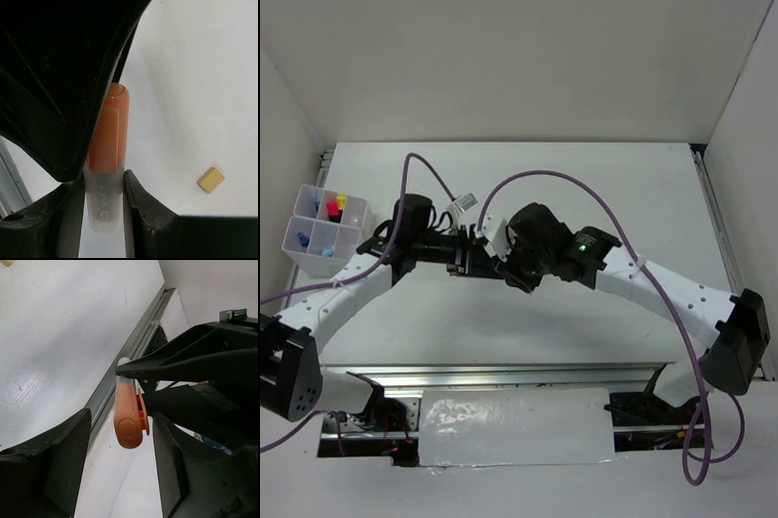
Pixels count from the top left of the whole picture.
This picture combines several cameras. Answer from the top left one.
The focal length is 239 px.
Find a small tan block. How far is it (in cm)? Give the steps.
Pixel: (211, 179)
Edge pixels: (202, 188), (220, 170)
Apparent size = √((220 − 202)² + (188 − 170)²) = 25 px
Physical size ≈ 3.6 cm
Distance from the camera = focal length × physical size / apparent size = 239 × 3.6 / 25 = 34.4 cm
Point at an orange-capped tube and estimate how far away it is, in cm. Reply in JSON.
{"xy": [107, 142], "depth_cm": 10.9}
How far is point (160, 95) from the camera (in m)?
0.322
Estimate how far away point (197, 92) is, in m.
0.325
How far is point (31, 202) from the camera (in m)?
0.333
